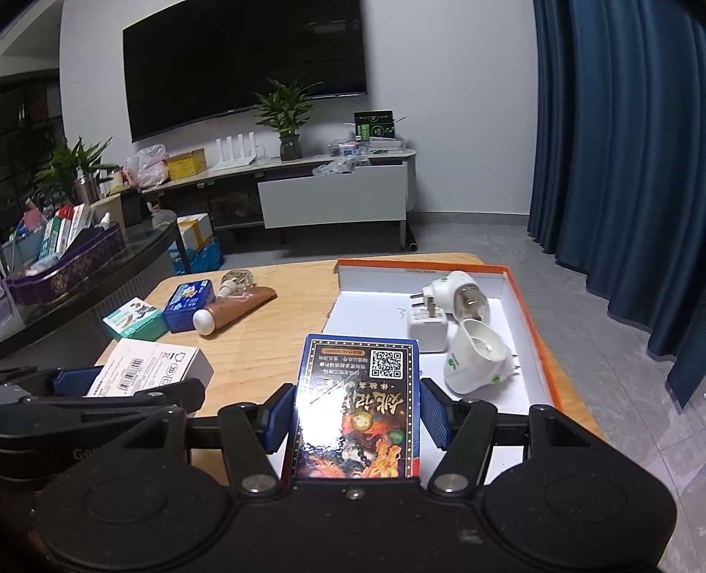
Depth of the spot at pixel (591, 464) from the viewer? 0.05m.
The spot at pixel (114, 243) and the spot at pixel (136, 93): which is further from the camera? The spot at pixel (136, 93).
Please report the distance between the lens and the spot at pixel (519, 297). 0.33m.
camera to the spot at pixel (249, 72) distance pls 1.28m.
How far back from the lens is the spot at pixel (448, 88)? 1.34m.
Would you say the spot at pixel (546, 228) sits under 0.9m away from the camera? Answer yes or no. No.
What's the distance between the spot at pixel (136, 93) and the spot at pixel (546, 228)? 2.40m.
how far is it the spot at pixel (114, 243) to the spot at pixel (448, 88) 1.60m.
